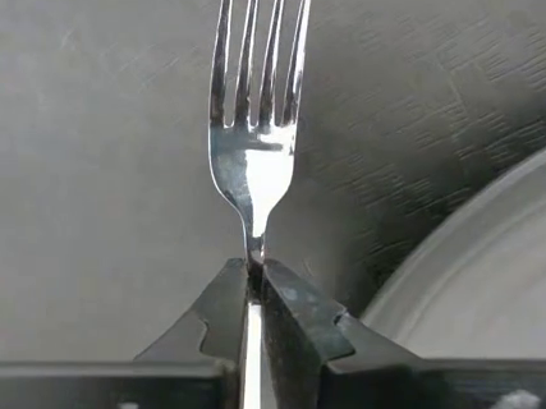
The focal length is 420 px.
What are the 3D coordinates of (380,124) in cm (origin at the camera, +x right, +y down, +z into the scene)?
(3.2, -2.5, 13.2)

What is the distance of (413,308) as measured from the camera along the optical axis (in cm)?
14.5

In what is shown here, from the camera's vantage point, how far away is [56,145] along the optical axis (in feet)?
0.489

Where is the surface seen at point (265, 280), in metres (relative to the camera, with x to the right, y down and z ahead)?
(-0.002, 0.018, 0.097)

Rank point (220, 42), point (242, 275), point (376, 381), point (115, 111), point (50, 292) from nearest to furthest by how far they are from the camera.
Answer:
point (376, 381) → point (242, 275) → point (220, 42) → point (115, 111) → point (50, 292)

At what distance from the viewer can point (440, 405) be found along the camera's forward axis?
0.129 ft

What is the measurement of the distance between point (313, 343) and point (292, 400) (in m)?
0.020

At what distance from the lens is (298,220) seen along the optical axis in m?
0.143

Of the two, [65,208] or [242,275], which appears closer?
[242,275]

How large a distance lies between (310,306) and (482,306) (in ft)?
0.286

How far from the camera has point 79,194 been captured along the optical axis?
6.02 inches

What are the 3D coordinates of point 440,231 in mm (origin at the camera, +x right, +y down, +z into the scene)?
(52, 9, 138)

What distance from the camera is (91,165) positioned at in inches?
5.87

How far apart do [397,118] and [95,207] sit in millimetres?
112

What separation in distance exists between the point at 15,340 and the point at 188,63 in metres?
0.148

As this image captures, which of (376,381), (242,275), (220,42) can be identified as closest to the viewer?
(376,381)

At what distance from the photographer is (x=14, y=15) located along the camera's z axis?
0.139m

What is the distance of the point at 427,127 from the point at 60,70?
126mm

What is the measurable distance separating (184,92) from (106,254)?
71mm

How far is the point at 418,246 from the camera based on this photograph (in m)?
0.140

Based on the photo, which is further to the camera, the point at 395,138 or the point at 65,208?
the point at 65,208

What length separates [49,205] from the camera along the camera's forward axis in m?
0.156

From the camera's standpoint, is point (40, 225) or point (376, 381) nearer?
point (376, 381)
